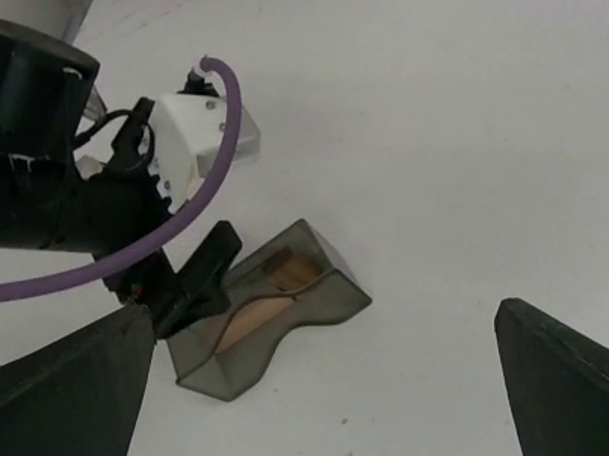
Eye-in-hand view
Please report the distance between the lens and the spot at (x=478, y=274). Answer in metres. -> ~0.484 m
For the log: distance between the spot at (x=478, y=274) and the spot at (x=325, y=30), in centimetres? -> ~33.0 cm
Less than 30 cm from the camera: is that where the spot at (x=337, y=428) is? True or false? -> false
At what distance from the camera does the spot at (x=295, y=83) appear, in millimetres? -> ~646 mm
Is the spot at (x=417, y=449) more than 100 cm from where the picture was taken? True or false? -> false
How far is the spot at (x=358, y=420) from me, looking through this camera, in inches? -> ~18.9 in
